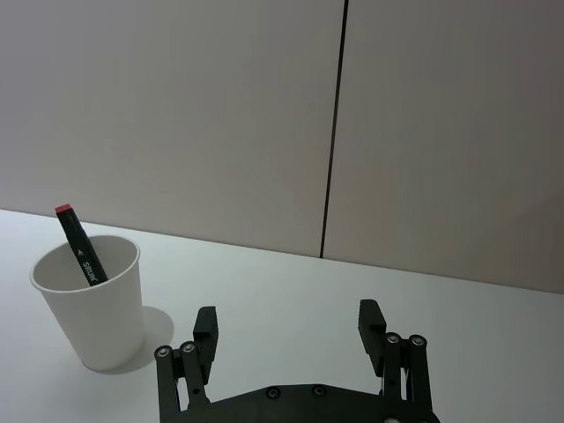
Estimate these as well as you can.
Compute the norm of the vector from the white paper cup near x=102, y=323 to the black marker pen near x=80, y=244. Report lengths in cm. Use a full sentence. The segment joining the white paper cup near x=102, y=323 and the black marker pen near x=80, y=244 has a length of 7.8 cm.
